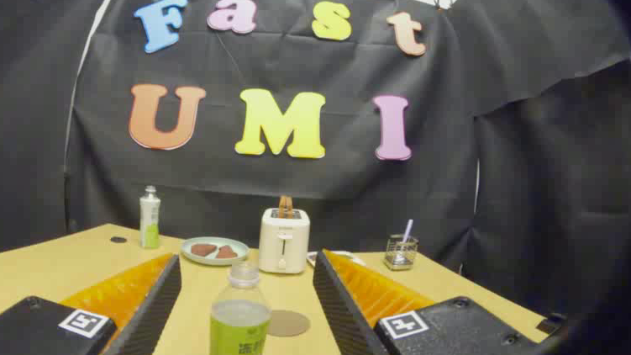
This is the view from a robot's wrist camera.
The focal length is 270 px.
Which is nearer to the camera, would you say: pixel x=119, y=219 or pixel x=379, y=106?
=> Pixel x=119, y=219
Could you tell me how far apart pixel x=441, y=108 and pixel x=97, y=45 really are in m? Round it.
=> 1.61 metres
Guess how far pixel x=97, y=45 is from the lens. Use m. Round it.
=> 0.76 metres
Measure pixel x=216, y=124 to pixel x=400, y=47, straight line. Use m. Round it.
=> 0.93 metres
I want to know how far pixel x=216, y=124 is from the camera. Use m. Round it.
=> 0.94 metres
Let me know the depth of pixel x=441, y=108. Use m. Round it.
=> 1.13 metres
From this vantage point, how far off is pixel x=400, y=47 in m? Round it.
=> 1.10 metres
